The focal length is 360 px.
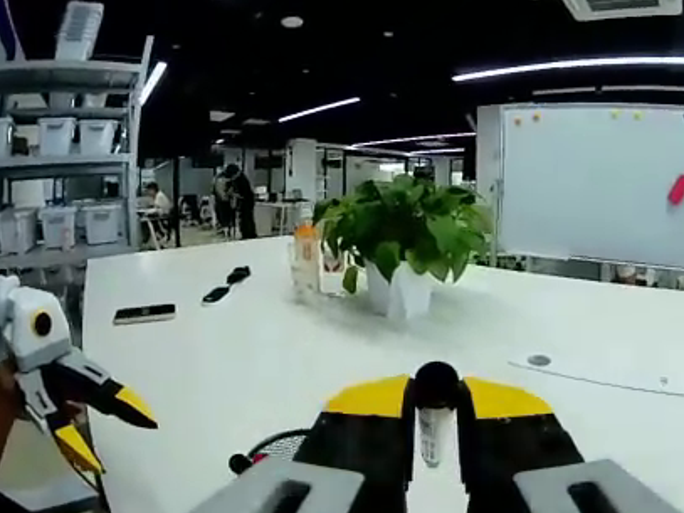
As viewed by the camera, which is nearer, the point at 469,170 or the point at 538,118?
the point at 538,118

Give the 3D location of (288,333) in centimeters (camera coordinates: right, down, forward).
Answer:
(-11.1, 15.4, 69.4)

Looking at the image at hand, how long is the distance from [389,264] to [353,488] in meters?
0.589

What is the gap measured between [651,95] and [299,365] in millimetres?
5186

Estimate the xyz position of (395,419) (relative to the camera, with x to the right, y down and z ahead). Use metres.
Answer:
(0.011, 0.041, 0.082)

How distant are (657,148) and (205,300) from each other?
1486mm

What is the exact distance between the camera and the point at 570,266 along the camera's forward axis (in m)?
1.192

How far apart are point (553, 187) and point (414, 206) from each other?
0.810 meters

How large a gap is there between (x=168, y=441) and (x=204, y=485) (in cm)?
8.9

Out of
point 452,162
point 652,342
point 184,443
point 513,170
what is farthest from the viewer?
point 452,162

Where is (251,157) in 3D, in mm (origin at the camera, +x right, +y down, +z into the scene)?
(-1600, -1627, 5770)

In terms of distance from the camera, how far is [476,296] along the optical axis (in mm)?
874

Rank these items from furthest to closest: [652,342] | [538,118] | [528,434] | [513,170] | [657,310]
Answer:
[513,170], [538,118], [657,310], [652,342], [528,434]

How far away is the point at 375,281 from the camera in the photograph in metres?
0.777

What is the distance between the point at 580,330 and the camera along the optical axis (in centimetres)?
58.6

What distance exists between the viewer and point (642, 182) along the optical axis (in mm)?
877

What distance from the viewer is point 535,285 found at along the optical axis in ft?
3.058

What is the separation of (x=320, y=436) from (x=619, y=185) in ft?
4.362

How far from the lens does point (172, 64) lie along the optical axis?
3.715 metres

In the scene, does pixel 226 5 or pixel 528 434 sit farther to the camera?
pixel 226 5

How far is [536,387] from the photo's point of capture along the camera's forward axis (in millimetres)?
428

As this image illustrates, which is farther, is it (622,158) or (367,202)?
(622,158)

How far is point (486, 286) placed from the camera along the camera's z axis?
96.0 centimetres
